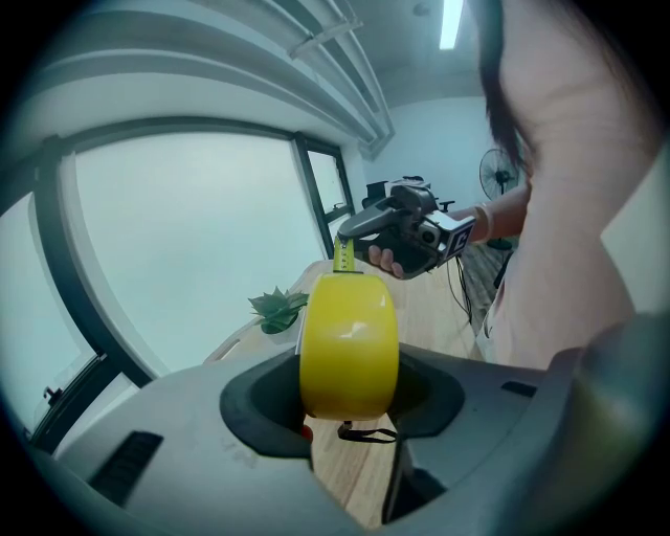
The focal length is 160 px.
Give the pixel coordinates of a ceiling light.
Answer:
(450, 24)

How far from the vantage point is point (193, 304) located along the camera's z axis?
607 mm

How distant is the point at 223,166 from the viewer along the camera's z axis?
70.9 cm

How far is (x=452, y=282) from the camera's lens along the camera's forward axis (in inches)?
18.62

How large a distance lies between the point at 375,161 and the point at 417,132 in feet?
2.865

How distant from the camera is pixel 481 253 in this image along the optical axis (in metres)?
1.701

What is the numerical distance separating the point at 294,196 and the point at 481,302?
6.137 feet

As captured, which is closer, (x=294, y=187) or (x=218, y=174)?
(x=218, y=174)

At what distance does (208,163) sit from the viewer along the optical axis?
631mm

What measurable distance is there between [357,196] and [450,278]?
1.870 meters

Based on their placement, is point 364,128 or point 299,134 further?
point 364,128

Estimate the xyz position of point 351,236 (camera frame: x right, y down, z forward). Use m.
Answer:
(0.017, -0.039, 0.194)

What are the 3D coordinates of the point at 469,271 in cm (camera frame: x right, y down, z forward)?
(148.8, 5.2, 147.6)

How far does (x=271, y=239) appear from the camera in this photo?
106.4 centimetres

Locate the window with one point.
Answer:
[179, 284]

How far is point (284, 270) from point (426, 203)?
1120mm

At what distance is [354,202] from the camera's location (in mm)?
2114

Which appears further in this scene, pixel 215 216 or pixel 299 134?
pixel 299 134

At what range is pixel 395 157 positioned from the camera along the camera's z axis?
7.499 ft
